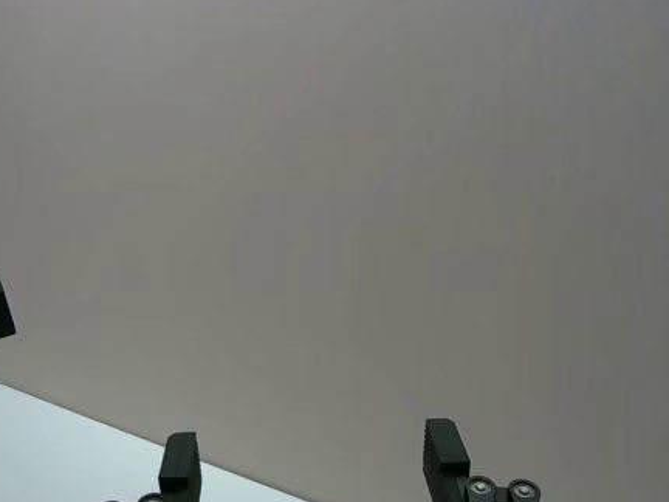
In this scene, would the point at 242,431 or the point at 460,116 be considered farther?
the point at 242,431

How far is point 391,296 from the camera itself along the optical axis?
49.0cm

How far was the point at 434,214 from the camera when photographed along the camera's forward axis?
1.508 feet

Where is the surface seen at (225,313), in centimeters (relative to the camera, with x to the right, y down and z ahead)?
(-10.1, 5.8, 55.7)

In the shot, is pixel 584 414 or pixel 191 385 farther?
pixel 191 385

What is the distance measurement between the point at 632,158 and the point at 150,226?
1.303 ft

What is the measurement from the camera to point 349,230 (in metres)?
0.488

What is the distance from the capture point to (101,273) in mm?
596

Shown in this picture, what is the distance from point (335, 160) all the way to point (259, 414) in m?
0.258

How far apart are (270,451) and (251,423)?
33mm

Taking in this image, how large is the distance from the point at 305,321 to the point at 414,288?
103 millimetres

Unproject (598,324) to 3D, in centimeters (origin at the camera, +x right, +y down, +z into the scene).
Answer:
(18.4, 5.2, 43.3)

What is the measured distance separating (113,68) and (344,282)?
0.911 feet

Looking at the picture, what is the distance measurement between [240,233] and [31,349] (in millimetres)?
321

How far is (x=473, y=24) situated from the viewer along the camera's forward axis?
0.416 metres

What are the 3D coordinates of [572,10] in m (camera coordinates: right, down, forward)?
(0.149, -0.151, 0.392)

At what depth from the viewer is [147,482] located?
55.5cm

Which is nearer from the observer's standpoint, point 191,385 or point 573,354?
point 573,354

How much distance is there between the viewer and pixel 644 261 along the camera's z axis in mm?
411

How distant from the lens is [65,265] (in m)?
0.612

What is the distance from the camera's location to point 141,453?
59.1cm
